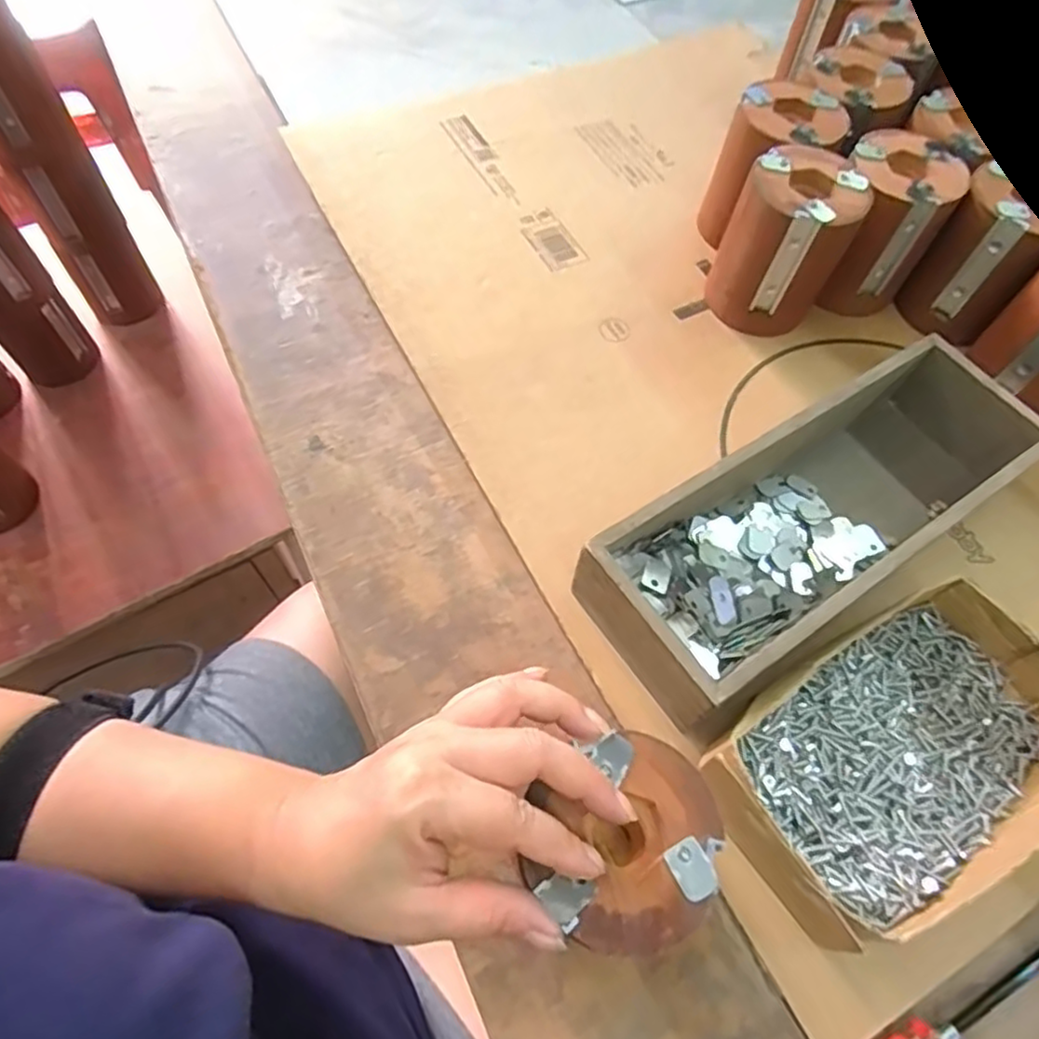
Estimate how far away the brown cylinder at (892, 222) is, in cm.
49.3
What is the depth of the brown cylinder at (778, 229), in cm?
47.8
